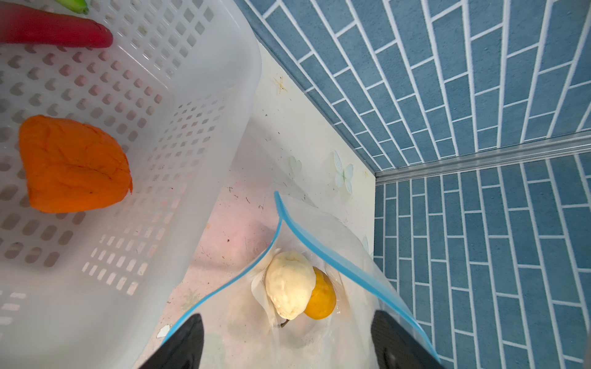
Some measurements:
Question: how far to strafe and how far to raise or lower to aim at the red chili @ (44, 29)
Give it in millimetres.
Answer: 170 to the left, 124 up

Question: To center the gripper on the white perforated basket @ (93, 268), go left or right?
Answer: left

